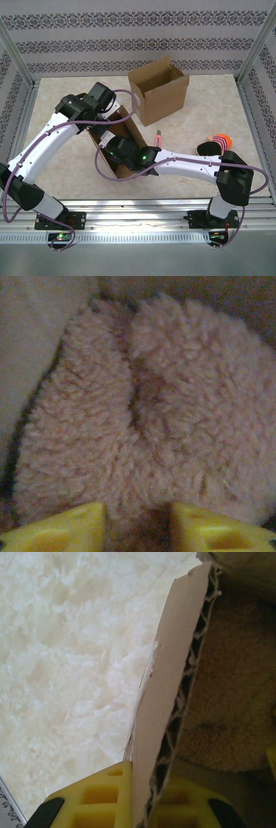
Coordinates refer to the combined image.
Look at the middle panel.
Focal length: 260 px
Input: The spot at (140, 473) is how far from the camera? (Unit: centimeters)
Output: Roughly 9.2 centimetres.
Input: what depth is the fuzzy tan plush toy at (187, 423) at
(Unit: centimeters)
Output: Roughly 9.3 centimetres.
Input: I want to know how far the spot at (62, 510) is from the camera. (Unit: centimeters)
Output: Roughly 9.0 centimetres.
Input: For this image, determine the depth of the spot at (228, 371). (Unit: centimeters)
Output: Roughly 9.7 centimetres.
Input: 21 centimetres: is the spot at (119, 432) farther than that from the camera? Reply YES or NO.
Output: NO.
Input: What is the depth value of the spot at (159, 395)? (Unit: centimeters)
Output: Roughly 9.7 centimetres.
